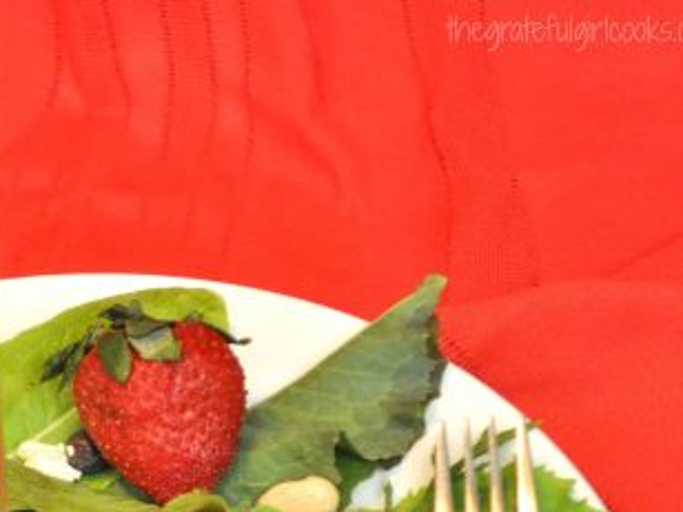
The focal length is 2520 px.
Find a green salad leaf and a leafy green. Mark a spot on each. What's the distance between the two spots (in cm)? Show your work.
Green salad leaf: at (344, 404), depth ≈ 59.6 cm
Leafy green: at (29, 369), depth ≈ 62.4 cm
Offset in the image plane ≈ 7.5 cm
Depth offset = 62.4 - 59.6 = 2.8 cm
Distance = sqrt(offset in the image plane^2 + depth offset^2) = sqrt(7.5^2 + 2.8^2) = 8.0 cm
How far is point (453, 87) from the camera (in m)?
0.737
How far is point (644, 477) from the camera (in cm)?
62.1
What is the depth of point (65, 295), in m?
0.633
